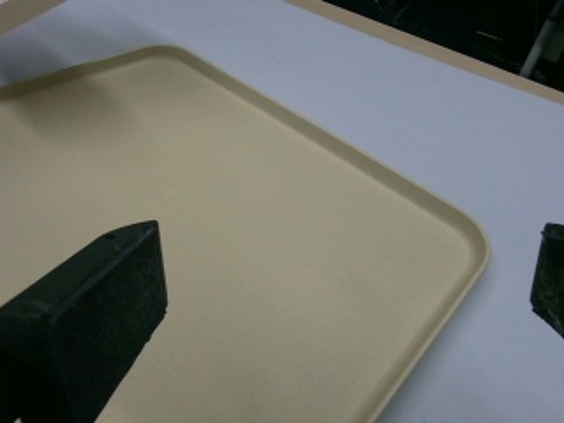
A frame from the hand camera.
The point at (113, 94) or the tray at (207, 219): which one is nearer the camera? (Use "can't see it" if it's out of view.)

The tray at (207, 219) is the nearer one.

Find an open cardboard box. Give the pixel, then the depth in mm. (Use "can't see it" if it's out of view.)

can't see it

